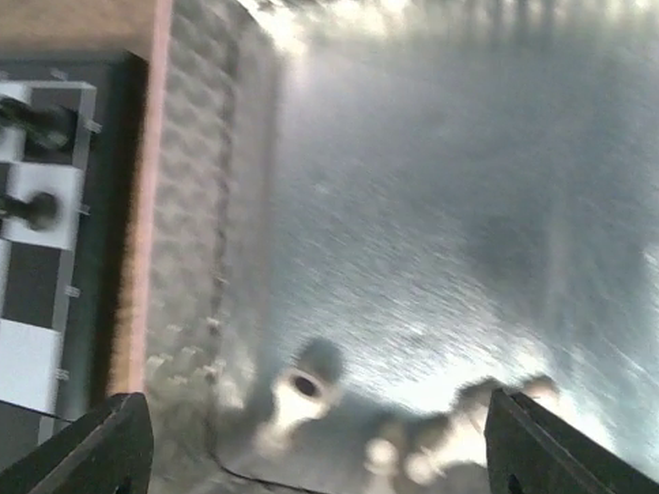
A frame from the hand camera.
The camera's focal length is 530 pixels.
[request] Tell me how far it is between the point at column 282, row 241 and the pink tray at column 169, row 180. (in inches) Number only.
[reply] 1.9
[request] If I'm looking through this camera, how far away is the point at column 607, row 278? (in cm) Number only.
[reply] 15.8
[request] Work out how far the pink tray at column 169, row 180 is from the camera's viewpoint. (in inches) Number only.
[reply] 6.2
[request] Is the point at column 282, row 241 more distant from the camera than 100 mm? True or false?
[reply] True.
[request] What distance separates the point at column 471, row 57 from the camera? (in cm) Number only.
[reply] 17.2
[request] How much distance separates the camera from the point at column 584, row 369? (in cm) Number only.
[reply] 15.8
